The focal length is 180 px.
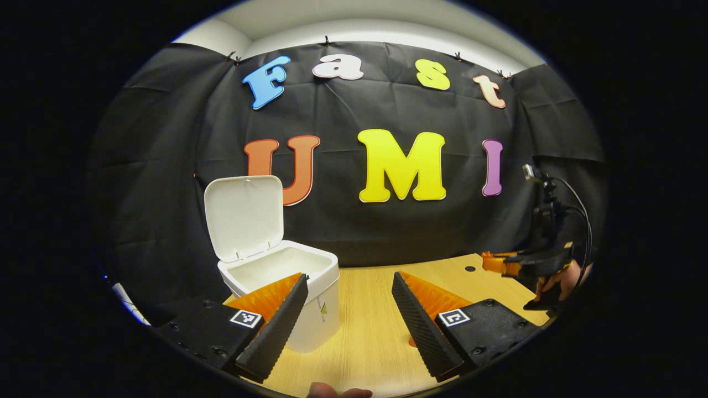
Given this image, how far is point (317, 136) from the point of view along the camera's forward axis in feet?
1.952

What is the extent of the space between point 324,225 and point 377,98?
0.602 m

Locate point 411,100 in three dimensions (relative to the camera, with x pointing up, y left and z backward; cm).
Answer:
(47.7, -23.8, -58.3)

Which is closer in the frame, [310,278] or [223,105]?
[310,278]

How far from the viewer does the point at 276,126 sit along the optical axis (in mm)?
582

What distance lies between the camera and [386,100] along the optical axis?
0.581 m

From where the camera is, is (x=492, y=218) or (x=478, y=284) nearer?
(x=478, y=284)

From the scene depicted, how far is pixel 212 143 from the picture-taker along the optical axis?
54.8 centimetres

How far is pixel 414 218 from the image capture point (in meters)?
0.642

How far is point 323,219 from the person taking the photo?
0.645 meters

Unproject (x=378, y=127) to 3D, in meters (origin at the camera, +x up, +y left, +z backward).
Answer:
(0.318, -0.092, -0.594)

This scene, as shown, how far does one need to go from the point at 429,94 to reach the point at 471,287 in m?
0.906

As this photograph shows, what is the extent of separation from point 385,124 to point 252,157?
0.532 metres

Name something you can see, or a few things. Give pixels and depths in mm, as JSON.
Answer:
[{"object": "white garbage bin", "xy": [310, 309], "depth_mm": 246}]

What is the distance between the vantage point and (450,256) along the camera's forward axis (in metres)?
0.690

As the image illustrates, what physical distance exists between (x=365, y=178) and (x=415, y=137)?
0.884 ft

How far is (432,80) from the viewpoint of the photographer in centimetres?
56.9
